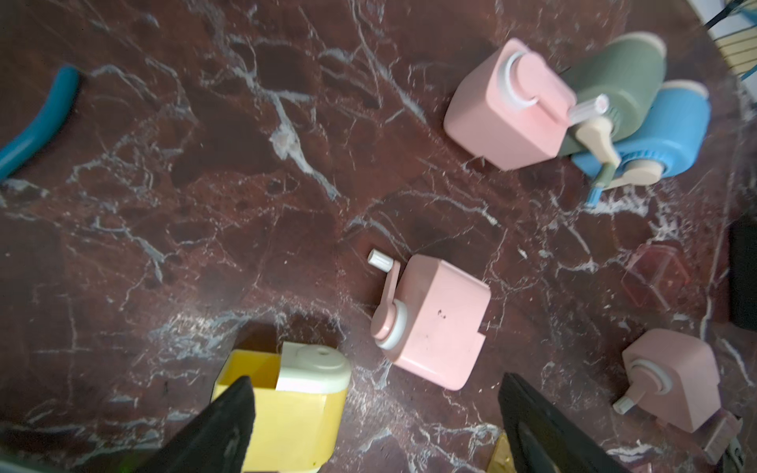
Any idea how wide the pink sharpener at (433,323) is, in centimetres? 8.2 cm.
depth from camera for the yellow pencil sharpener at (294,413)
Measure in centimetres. 16.5 cm.
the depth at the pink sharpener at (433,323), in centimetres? 18.5 cm.
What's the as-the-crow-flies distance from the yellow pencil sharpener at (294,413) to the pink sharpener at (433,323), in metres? 0.104 m.
